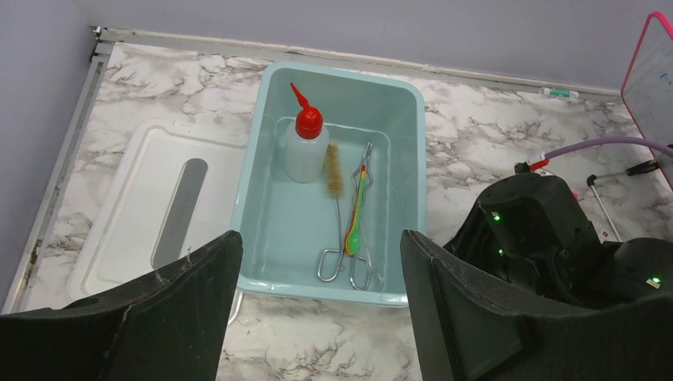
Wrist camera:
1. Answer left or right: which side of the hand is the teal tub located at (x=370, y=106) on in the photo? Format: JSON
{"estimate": "right"}
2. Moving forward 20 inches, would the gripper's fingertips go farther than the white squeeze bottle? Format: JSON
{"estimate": true}
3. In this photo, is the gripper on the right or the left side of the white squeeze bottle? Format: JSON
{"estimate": "right"}
